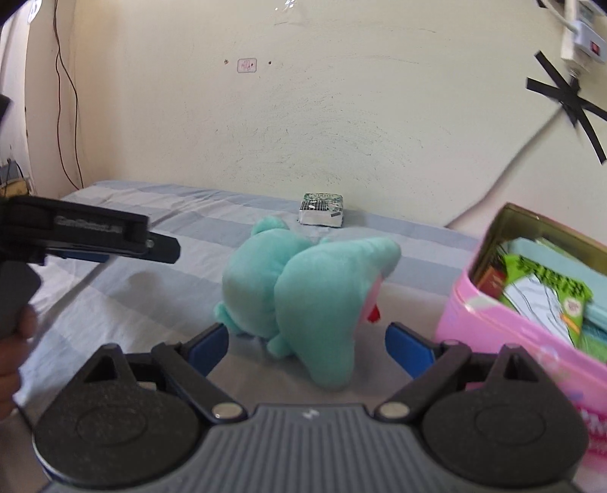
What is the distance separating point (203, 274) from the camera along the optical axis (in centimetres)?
23.1

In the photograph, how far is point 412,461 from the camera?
0.040m

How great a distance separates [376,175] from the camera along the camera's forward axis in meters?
0.381

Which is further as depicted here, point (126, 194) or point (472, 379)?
point (126, 194)

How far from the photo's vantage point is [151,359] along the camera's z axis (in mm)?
78

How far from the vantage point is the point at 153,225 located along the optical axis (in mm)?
313

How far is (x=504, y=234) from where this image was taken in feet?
1.067

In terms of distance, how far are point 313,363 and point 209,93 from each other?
1.433ft

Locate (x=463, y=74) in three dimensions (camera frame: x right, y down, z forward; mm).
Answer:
(202, -246, 270)

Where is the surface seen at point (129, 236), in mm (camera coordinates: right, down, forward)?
(-92, -13, 122)

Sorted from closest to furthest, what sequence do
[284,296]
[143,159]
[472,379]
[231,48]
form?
[472,379], [284,296], [231,48], [143,159]

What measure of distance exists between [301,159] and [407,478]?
412 mm

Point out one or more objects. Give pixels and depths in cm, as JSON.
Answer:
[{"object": "whole plush toy", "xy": [304, 292], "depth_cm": 12.8}]

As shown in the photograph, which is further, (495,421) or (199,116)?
(199,116)

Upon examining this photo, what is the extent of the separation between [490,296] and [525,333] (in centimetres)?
9.1

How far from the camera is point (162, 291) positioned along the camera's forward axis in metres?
0.207

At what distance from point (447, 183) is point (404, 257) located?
158 mm

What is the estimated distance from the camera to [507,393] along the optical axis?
2.09 inches
